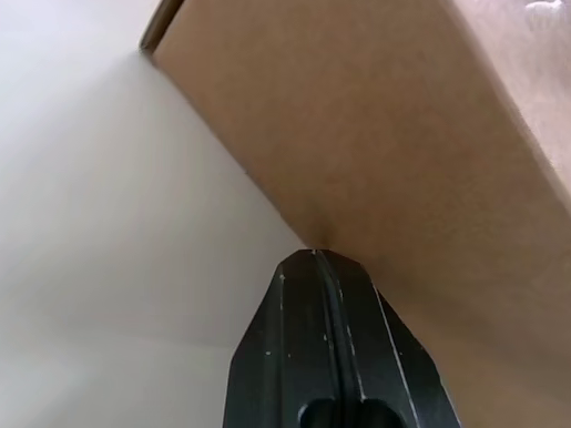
Relative to the camera, the spot at (315, 164) sits at a depth of eight centimetres.
The spot at (469, 179) appears at a camera distance of six centimetres.
Seen from the camera, the spot at (132, 146) lies at a depth of nine centimetres.
In camera coordinates, the spot at (339, 134) has a depth of seven centimetres.
Taking the spot at (481, 234) as the reference, the spot at (159, 17) is farther away by two centimetres.
